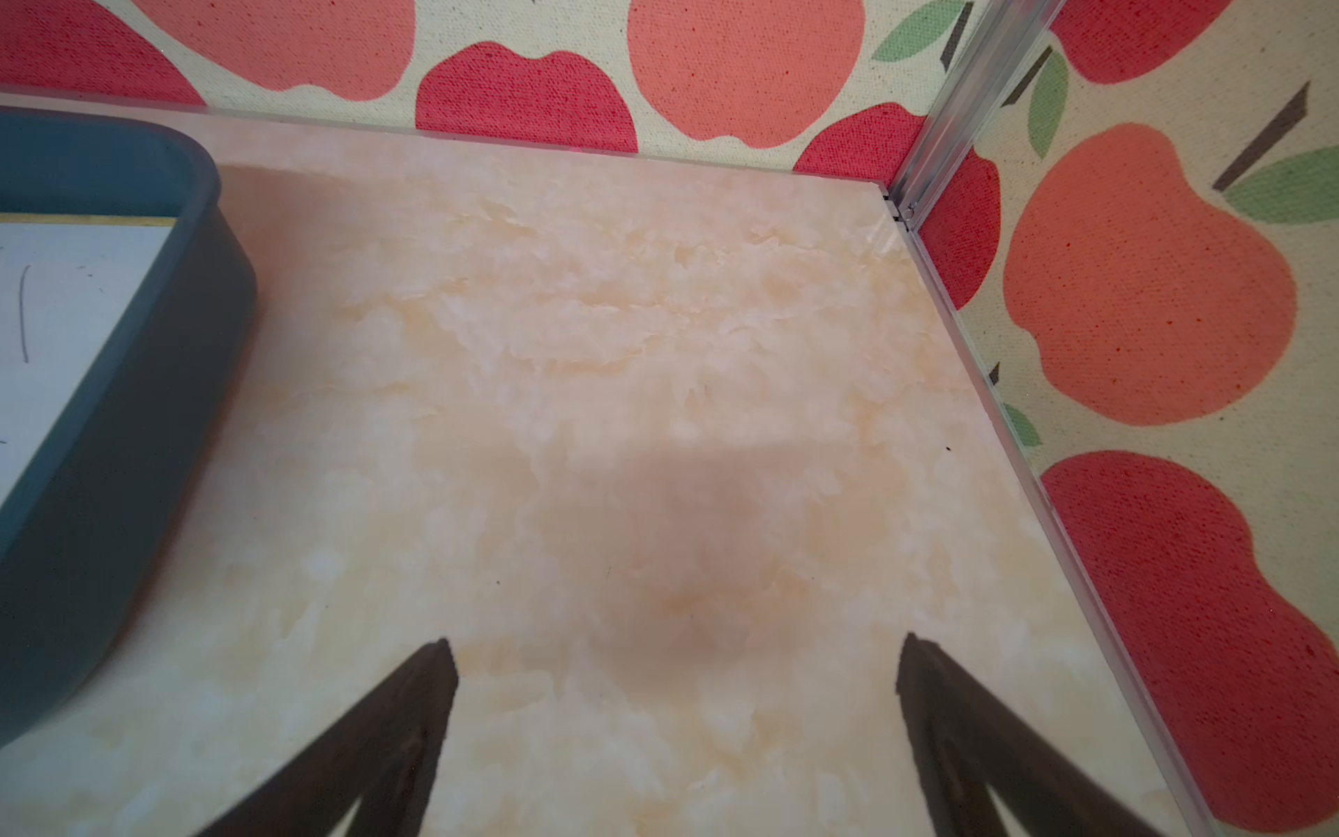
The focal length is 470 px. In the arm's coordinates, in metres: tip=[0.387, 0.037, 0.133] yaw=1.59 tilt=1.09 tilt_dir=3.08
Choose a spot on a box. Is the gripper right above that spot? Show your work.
Box: pixel (146, 349)
Where the gripper would land: (624, 722)
Error right in the image ≈ -0.187 m
Error up in the image ≈ 0.101 m
Image right, in the arm's axes = (cos(yaw), sin(yaw)) = (cos(1.59), sin(1.59)) = (-0.019, 1.000)
Image up, in the arm's axes = (-sin(yaw), cos(yaw)) = (-1.000, -0.019)
Move = error right · image right + error up · image up = -0.187 · (-0.019, 1.000) + 0.101 · (-1.000, -0.019) = (-0.097, -0.189) m
New position = tip + move = (0.387, 0.037) + (-0.097, -0.189) = (0.290, -0.152) m
Length of the move = √((-0.097)² + (-0.189)²) = 0.212 m
Lined up (within 0.02 m)? 0.212 ≥ 0.02, so no
